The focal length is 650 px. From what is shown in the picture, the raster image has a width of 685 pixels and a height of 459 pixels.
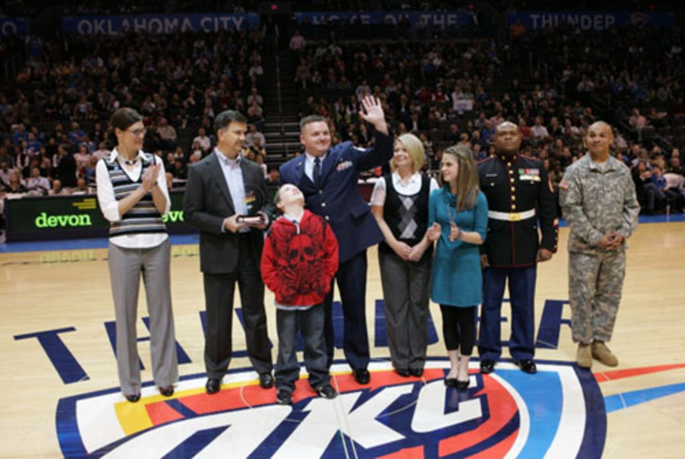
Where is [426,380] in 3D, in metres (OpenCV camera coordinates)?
(0.60, 1.09, 4.68)

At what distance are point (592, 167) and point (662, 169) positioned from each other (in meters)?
11.1

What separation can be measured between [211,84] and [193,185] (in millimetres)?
14418

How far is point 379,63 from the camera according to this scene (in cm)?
2011

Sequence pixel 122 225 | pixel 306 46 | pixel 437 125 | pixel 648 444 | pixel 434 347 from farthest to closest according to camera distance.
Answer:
pixel 306 46 > pixel 437 125 > pixel 434 347 > pixel 122 225 > pixel 648 444

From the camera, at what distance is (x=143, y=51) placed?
19.4 meters

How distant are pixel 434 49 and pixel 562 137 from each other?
237 inches

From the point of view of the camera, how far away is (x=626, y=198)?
15.7ft

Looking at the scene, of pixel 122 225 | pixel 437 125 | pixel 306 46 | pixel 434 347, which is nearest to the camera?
pixel 122 225

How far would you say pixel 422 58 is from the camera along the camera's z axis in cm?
2089

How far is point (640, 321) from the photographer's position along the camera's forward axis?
6082 mm

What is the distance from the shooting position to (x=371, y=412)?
4152 millimetres

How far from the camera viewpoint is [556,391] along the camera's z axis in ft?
14.6

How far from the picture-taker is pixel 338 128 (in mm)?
16609

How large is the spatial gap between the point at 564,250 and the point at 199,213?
6940 mm

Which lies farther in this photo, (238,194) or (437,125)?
(437,125)

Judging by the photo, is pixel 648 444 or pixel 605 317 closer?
pixel 648 444

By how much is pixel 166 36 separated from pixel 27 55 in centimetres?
418

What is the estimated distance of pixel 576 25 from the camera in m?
23.7

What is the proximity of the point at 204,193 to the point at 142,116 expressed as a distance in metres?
13.2

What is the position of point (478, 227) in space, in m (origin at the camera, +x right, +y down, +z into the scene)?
(0.94, -0.01, 4.48)

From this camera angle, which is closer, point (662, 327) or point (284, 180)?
point (284, 180)

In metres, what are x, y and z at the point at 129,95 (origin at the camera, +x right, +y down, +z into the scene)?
(-5.65, -3.58, 17.31)
